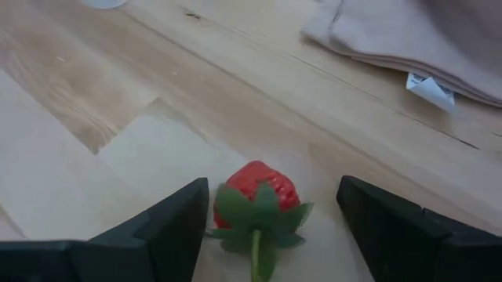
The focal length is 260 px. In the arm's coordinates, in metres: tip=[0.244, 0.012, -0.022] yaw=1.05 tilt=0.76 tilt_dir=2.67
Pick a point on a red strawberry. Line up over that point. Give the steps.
Red strawberry: pixel (255, 192)
Spot straight below the gripper: (276, 185)
Offset right in the image ≈ -0.009 m
Offset up in the image ≈ -0.006 m
Image right, in the arm's axes = (cos(yaw), sin(yaw)) = (cos(1.05), sin(1.05)) = (0.498, 0.867)
Image up, in the arm's axes = (-sin(yaw), cos(yaw)) = (-0.867, 0.498)
Move = offset right × image right + offset up × image up = -0.009 × (0.498, 0.867) + (-0.006) × (-0.867, 0.498) = (0.001, -0.011) m
Goal = tip + move = (0.244, 0.012) + (0.001, -0.011) = (0.245, 0.001) m
Distance to move = √(0.001² + (-0.011)²) = 0.011 m
Lined up before moving (within 0.02 m)? 0.011 < 0.02, so yes
